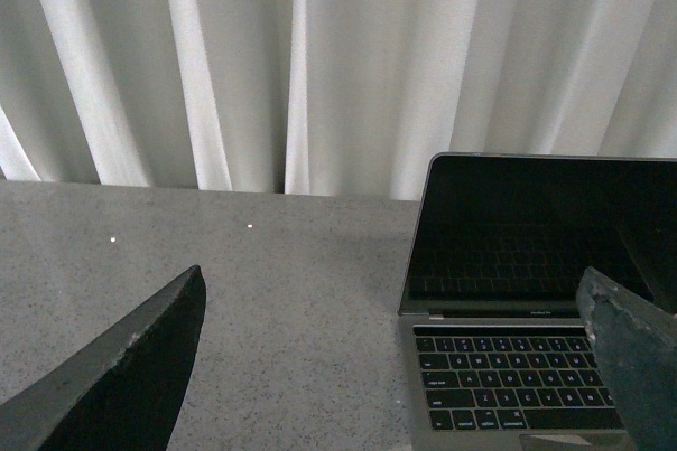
[request] Ignoring left-right and up-down, how far ahead of the fingers along the gripper's axis is the laptop @ (525, 294)? Use inches. Roughly is fine. Answer in JSON.
[reply] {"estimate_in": 10}
[request] Does the laptop @ (525, 294) lie left or right of the jaws? Answer in JSON.
[reply] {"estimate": "right"}
